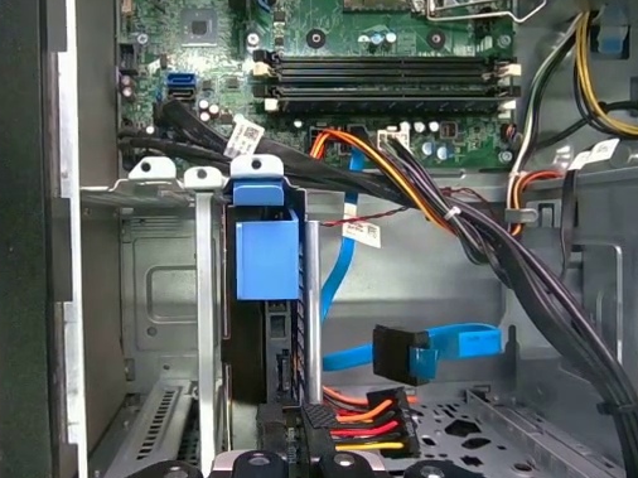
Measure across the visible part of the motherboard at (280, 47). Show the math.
Real size: about 24.4 cm
Opposite edges: (120, 47), (513, 47)
Size in the image = 513 - 120 = 393 px
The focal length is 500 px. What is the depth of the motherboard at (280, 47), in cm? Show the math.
Depth = focal length * real size / size in the image = 500 * 24.4 / 393 = 31.0 cm
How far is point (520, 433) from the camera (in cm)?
26.1
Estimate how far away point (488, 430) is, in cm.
28.0
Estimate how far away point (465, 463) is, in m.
0.243
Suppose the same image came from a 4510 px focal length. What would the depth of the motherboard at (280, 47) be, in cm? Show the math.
Depth = focal length * real size / size in the image = 4510 * 24.4 / 393 = 280.0 cm
